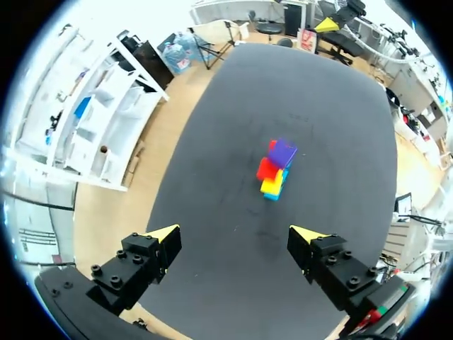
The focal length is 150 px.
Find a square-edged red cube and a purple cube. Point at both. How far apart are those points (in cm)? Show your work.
Square-edged red cube: pixel (267, 170), depth ≈ 22.1 cm
Purple cube: pixel (282, 154), depth ≈ 21.4 cm
Gap in the image plane ≈ 3.2 cm
Depth gap = 22.1 − 21.4 = 0.7 cm
Distance = √(gap in the image plane² + depth gap²) = √(3.2² + 0.7²) = 3.3 cm
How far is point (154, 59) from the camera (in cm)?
110.5
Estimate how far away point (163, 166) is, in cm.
123.8
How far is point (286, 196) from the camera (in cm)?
31.6
